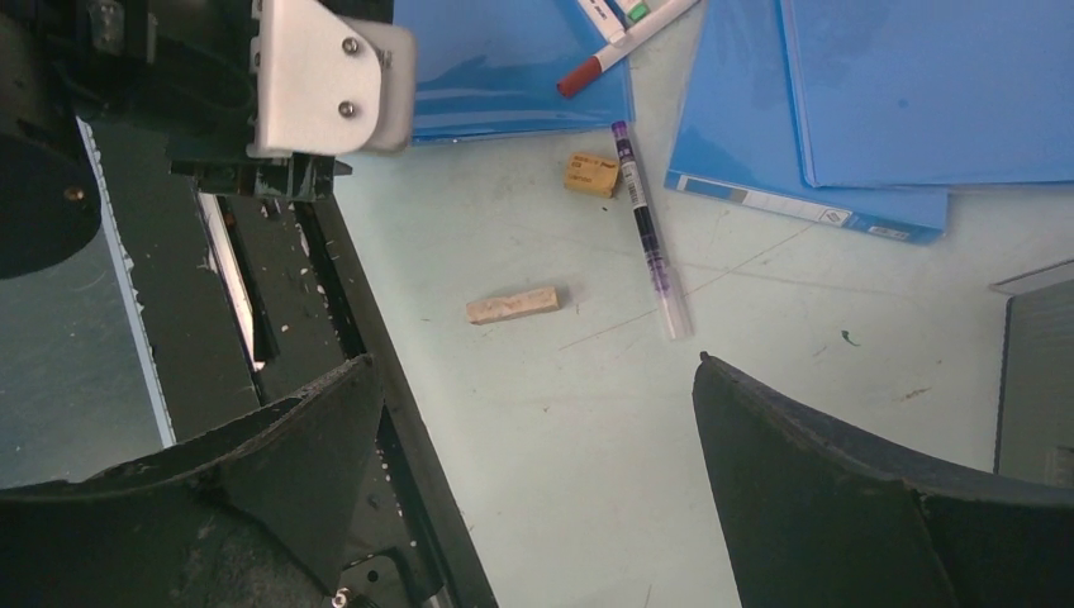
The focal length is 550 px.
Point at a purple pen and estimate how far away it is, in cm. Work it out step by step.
Location: (669, 304)
Opposite edges: (614, 124), (680, 337)
Apparent span = √((680 - 614)² + (337 - 124)²) = 223 px
True span ≈ 13.9 cm
Distance = focal length · true span / apparent span = 550 · 13.9 / 223 = 34.3 cm
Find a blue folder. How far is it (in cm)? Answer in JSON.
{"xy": [934, 79], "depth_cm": 32.8}
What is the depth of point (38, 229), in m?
0.145
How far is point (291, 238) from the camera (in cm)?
36.1
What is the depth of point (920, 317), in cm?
31.8
